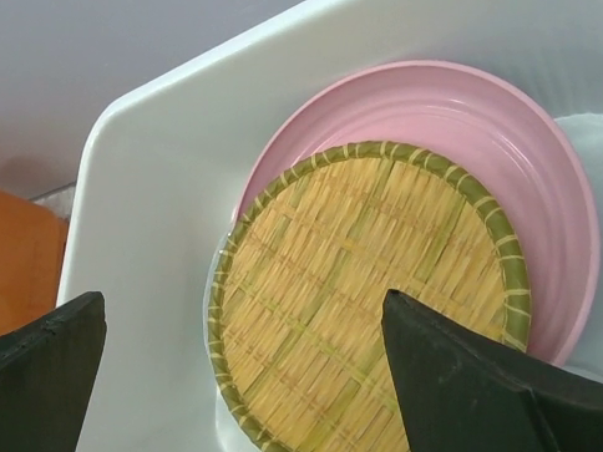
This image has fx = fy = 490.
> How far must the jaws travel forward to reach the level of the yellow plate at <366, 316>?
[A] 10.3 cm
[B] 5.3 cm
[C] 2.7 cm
B
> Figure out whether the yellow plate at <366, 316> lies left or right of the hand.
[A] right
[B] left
A
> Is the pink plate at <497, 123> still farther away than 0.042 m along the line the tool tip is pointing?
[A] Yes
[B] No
A
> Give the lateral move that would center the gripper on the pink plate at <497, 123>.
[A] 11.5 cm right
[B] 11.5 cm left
A
